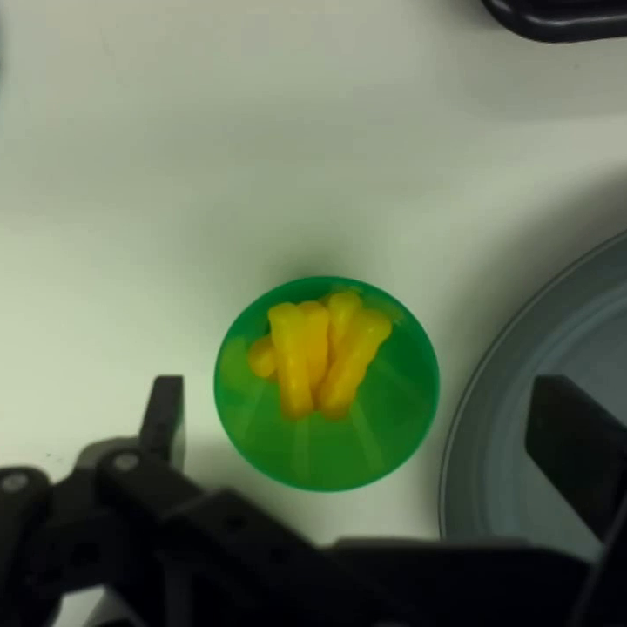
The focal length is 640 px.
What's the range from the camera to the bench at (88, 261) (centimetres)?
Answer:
Depth: 30.1 cm.
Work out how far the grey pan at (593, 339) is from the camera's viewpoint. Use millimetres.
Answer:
277 mm.
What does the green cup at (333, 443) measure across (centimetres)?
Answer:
Just about 8.0 cm.
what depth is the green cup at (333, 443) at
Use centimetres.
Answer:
The green cup at (333, 443) sits about 24.0 cm away.
